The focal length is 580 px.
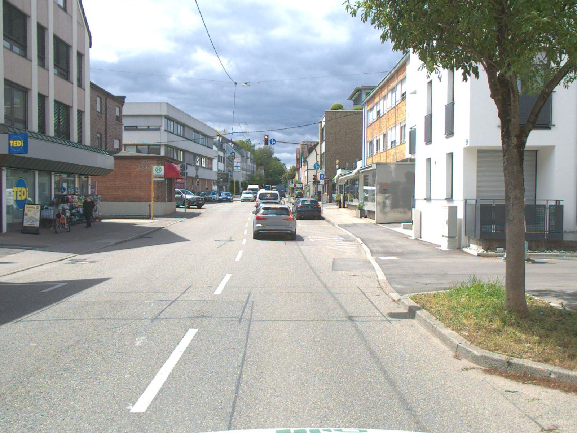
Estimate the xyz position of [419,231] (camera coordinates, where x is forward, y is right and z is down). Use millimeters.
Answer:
(24592, 5556, 584)

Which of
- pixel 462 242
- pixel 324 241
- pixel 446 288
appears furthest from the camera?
pixel 324 241

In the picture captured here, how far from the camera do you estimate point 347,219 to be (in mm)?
38103

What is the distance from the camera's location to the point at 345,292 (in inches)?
423

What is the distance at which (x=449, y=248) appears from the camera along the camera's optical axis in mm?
19153

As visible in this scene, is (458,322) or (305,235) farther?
(305,235)

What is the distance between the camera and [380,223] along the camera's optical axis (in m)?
34.2

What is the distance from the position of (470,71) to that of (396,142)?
115ft

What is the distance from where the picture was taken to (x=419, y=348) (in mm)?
6543

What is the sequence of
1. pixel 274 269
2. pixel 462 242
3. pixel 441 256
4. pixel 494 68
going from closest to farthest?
pixel 494 68 < pixel 274 269 < pixel 441 256 < pixel 462 242

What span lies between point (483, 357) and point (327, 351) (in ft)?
5.32

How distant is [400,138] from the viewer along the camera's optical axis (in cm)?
4070

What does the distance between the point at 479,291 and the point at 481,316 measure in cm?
169

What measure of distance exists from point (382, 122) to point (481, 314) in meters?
41.2

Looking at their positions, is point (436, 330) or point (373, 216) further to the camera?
point (373, 216)

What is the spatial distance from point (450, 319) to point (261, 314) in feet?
8.75

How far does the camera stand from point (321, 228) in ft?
108

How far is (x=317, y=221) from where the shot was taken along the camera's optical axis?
39.1 m

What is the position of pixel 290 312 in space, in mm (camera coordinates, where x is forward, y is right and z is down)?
(8646, 35, 1356)

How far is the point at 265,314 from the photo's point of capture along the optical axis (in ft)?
27.8

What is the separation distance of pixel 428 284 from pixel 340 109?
62.9 meters

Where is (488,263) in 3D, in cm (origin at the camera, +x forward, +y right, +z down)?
(1561, 537, 120)
